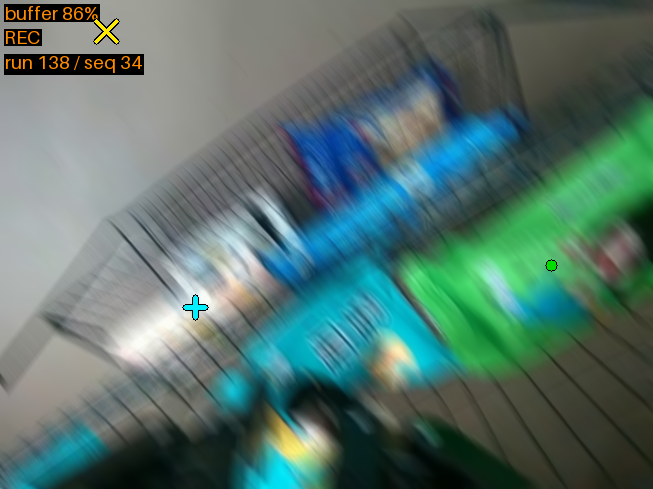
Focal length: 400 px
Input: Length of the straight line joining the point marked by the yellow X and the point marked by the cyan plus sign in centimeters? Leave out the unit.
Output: 35.6
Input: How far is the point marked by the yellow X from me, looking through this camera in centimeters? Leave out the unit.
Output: 45.2
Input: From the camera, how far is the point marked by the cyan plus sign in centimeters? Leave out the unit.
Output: 32.7
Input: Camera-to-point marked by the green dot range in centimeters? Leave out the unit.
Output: 12.7
